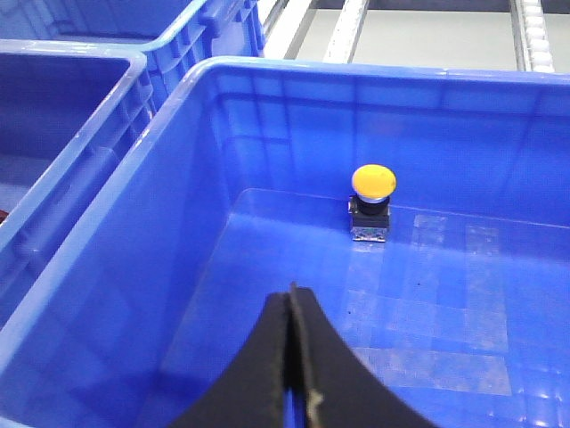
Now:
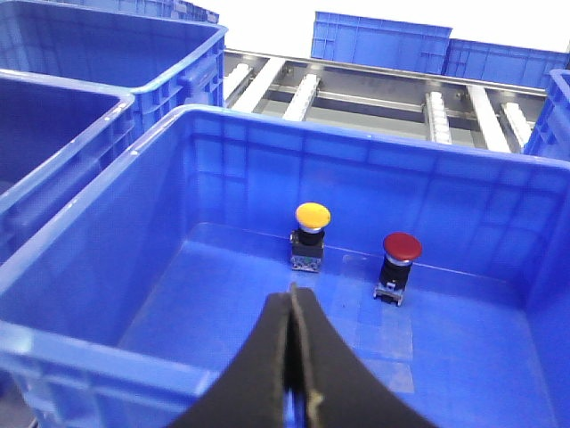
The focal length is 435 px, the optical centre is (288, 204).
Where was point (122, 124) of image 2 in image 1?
[137, 93]
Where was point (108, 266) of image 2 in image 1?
[139, 278]
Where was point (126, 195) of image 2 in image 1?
[146, 195]
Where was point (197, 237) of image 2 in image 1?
[243, 208]
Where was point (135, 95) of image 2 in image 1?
[148, 54]
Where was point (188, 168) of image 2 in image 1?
[221, 135]
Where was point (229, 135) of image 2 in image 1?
[262, 92]
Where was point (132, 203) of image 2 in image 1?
[155, 201]
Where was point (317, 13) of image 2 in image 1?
out of view
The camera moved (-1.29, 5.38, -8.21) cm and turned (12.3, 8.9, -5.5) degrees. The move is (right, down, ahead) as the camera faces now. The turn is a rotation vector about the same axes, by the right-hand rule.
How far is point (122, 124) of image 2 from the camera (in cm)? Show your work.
Match in image 1: (137, 93)
Lens distortion: small
Corrected for the turn = (137, 93) rotated by (-12.3, -8.9, 5.5) degrees = (71, 167)
Parallax in x = 71 − 122 = -51 px
Pixels from centre = 71 − 288 = -217 px
Depth = (focal length × move right − pixels from centre × move ahead) / parallax = (435 × (-1.29) − (-217) × (-8.21)) / (-51) = (-561.15 − 1781.57) / (-51) = -2342.72 / (-51) = 45.9 cm
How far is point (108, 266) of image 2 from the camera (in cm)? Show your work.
Match in image 1: (139, 278)
Lens distortion: small
Corrected for the turn = (139, 278) rotated by (-12.3, -8.9, 5.5) degrees = (34, 368)
Parallax in y = 368 − 266 = 102 px
Pixels from centre = 368 − 204 = 164 px
Depth = (focal length × move down − pixels from centre × move ahead) / parallax = (435 × 5.38 − 164 × (-8.21)) / 102 = (2340.3 − (-1346.44)) / 102 = 3686.74 / 102 = 36.1 cm
